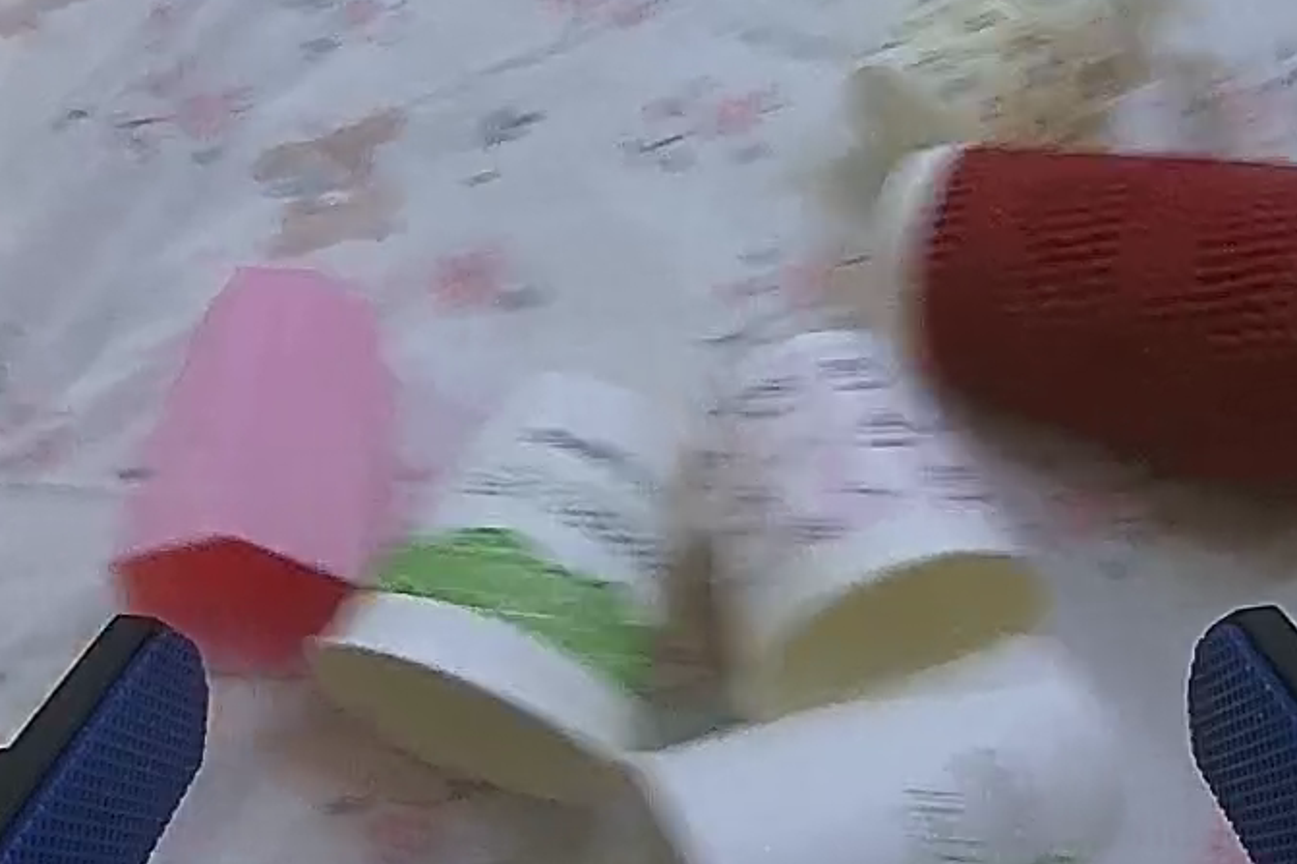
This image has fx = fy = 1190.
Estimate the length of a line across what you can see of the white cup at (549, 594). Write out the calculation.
True span ≈ 5.9 cm
Opposite edges: (427, 506), (653, 669)
Span in pixels = sqrt((653 - 427)^2 + (669 - 506)^2) = 279 px
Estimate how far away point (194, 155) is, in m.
0.40
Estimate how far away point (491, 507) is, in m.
0.24
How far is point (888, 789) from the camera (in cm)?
19.5
